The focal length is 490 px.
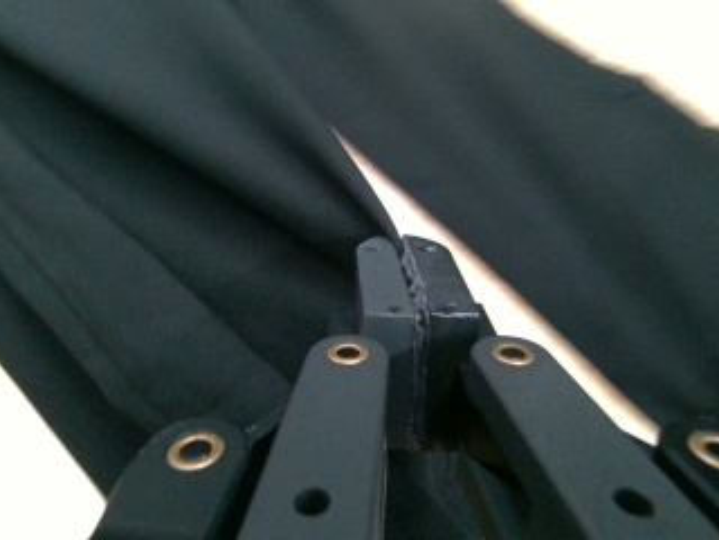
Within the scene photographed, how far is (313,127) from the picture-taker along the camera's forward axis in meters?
0.153

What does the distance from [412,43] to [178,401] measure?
0.546 ft

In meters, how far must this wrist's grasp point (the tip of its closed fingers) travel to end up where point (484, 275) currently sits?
0.081

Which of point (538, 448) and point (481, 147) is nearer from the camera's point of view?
point (538, 448)

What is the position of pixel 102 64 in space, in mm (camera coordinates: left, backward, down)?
(78, -146, -62)

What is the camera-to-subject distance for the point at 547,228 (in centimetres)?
19.3

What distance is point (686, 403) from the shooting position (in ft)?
0.594

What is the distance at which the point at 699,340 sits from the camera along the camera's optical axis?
0.624ft

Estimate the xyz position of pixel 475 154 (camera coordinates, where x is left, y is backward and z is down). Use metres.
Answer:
(-0.046, -0.196, -0.046)

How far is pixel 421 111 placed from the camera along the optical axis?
0.645 feet

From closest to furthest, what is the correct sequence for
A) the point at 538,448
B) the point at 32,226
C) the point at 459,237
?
the point at 538,448, the point at 32,226, the point at 459,237

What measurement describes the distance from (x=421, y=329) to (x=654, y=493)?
4.1 cm

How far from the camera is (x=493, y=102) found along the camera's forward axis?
0.204m

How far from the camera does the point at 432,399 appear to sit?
3.31 inches

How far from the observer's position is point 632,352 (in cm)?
18.4

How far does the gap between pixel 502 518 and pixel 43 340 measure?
0.111 m

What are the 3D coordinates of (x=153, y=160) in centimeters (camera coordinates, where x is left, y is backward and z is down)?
(6.4, -14.9, -3.4)

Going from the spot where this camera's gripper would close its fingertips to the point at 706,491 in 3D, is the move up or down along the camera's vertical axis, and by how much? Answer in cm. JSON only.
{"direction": "down", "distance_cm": 2.1}

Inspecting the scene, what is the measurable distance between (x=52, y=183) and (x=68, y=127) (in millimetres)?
26

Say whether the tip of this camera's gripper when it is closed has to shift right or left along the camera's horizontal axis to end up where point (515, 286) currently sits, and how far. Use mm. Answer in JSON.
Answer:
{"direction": "right", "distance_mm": 51}

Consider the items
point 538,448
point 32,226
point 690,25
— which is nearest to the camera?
point 538,448

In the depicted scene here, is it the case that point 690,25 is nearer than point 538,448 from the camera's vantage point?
No

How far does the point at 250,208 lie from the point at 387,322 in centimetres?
8.5

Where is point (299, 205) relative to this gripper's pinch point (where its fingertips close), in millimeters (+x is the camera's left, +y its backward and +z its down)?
(26, -33, -21)

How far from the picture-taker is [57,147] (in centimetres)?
14.4

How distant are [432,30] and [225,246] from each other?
5.21 inches

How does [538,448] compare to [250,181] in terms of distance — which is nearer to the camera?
[538,448]
